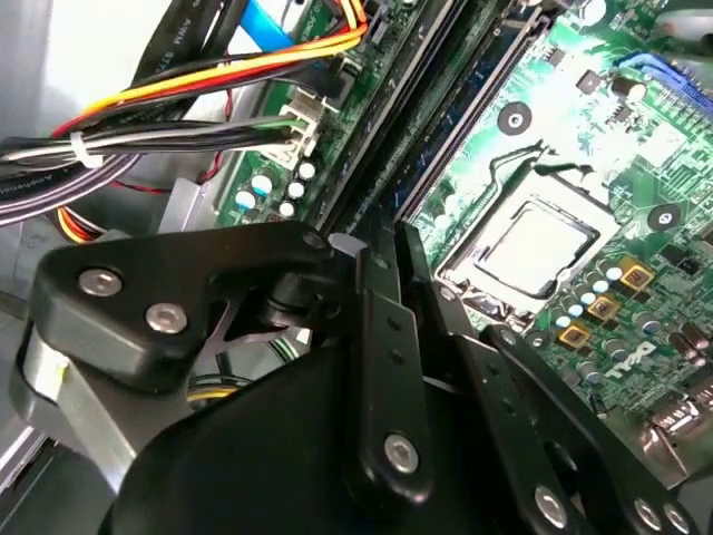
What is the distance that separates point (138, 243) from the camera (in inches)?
3.28

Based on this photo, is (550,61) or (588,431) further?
(550,61)

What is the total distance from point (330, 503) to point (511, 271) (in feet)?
0.48

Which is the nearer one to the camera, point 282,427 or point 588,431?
point 282,427

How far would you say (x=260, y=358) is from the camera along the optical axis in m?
0.24

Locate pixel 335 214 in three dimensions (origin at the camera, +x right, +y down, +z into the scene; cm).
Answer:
(-0.7, -1.9, 16.8)

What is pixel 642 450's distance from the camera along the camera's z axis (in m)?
0.22

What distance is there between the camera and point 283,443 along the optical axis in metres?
0.07

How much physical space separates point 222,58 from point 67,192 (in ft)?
0.20

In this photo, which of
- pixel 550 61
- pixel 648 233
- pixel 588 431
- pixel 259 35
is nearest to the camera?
pixel 588 431

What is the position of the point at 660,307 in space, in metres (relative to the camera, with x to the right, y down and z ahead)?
(0.137, 0.019, 0.196)

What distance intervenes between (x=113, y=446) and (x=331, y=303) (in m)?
0.06

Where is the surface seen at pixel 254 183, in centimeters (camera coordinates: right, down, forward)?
(-3.8, -3.1, 16.8)

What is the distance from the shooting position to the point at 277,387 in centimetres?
7.4

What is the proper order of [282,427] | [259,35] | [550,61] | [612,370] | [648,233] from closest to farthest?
[282,427], [259,35], [550,61], [648,233], [612,370]

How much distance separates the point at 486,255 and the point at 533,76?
69mm

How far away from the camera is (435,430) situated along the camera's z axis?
0.08 metres

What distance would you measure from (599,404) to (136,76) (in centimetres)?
24.3

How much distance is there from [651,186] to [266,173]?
0.15 meters

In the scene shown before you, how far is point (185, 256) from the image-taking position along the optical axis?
0.09 metres

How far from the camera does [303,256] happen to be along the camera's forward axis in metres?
0.10

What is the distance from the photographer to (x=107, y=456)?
66mm

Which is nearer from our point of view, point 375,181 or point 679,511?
point 679,511
